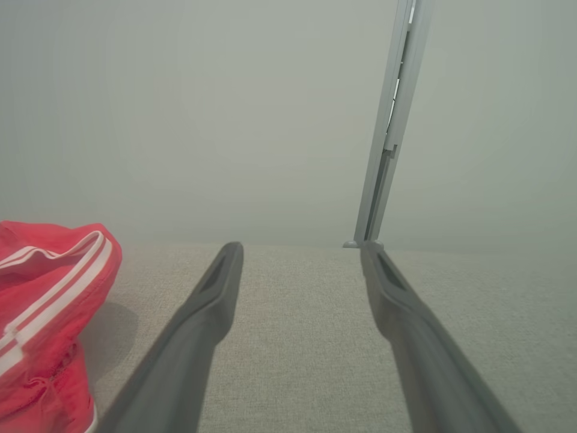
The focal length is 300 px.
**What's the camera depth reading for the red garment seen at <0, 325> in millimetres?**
Depth: 183 millimeters.

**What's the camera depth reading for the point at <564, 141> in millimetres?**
Depth: 669 millimeters.

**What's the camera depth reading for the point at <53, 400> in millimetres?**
Depth: 176 millimeters.

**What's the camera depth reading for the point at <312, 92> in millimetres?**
Depth: 633 millimeters.

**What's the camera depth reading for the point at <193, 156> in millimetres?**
Depth: 685 millimeters.

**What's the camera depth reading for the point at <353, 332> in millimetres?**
Depth: 285 millimeters.

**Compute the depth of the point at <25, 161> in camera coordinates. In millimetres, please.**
Depth: 682 millimeters.

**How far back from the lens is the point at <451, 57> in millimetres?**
I'd estimate 610 millimeters.

